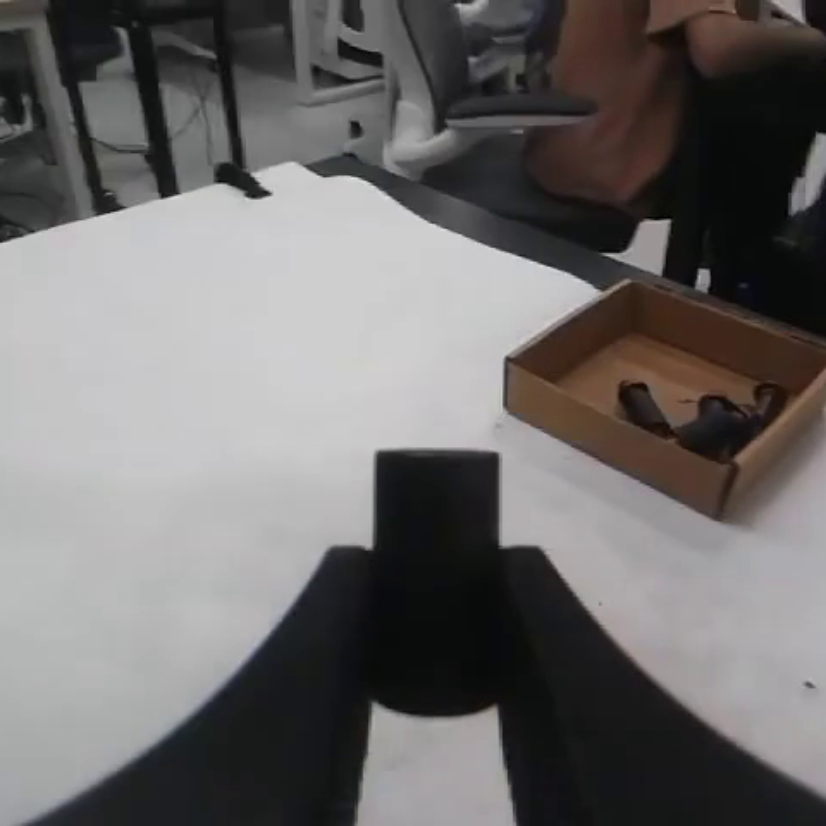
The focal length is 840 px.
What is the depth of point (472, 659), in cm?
10.8
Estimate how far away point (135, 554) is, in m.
0.433
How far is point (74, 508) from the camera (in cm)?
46.2
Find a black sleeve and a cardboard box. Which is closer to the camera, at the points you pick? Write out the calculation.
Black sleeve: at (437, 561), depth ≈ 10.8 cm
Cardboard box: at (573, 403), depth ≈ 49.8 cm
Depths: 10.8 < 49.8
Closer: black sleeve
